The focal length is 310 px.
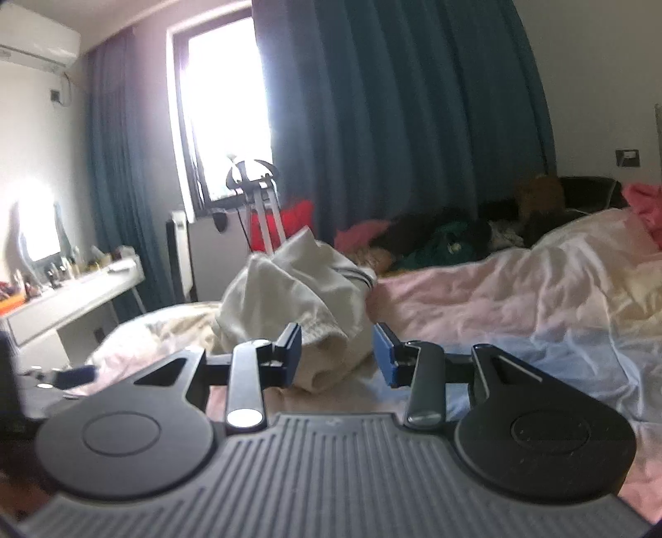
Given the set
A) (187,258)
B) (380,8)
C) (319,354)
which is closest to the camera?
(319,354)

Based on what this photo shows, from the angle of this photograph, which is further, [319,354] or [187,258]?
[187,258]

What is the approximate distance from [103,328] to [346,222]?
1807 millimetres

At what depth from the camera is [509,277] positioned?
60.3 cm

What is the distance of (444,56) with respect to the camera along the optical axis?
1520 mm

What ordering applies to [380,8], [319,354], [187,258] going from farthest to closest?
[380,8]
[187,258]
[319,354]

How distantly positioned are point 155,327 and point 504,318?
77.2 centimetres

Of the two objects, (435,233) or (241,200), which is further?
(241,200)

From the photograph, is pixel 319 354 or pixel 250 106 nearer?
pixel 319 354

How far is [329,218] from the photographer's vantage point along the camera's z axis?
1.760 metres

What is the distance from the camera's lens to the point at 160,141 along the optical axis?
173.4 centimetres

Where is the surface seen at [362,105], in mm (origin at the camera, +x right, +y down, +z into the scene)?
(134, -883, 1603)

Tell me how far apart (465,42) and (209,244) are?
2131 millimetres

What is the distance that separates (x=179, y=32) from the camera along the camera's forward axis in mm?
1600

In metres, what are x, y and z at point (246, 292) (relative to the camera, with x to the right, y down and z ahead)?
(-0.173, 0.059, 0.566)

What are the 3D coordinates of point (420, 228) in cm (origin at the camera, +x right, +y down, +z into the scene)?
(39.9, -15.9, 146.4)

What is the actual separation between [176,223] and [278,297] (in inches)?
32.74

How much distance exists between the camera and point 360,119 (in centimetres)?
162.4

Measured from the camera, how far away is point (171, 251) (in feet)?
3.615

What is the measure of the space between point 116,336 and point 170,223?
0.554 metres

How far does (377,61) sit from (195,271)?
5.760ft

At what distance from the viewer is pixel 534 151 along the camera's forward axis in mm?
1636

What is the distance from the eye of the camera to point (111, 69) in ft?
4.961
